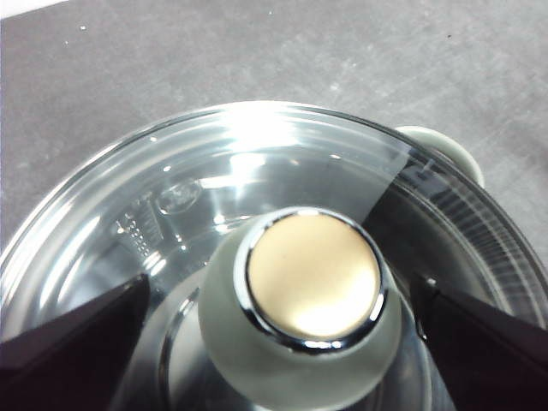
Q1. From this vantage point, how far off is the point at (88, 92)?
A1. It's 391 mm away.

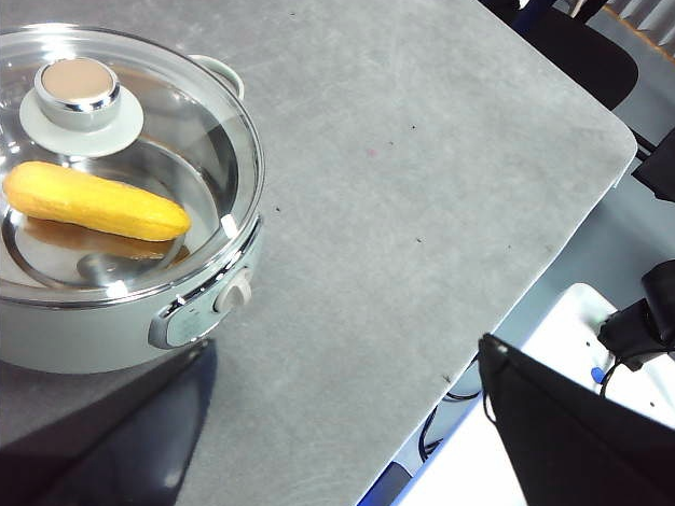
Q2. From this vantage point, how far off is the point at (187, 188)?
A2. It's 450 mm away.

